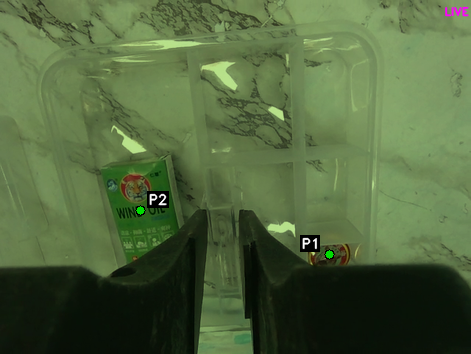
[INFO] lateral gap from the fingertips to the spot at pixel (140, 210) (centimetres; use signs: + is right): -4
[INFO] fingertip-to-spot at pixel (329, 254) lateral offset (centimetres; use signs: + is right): +6
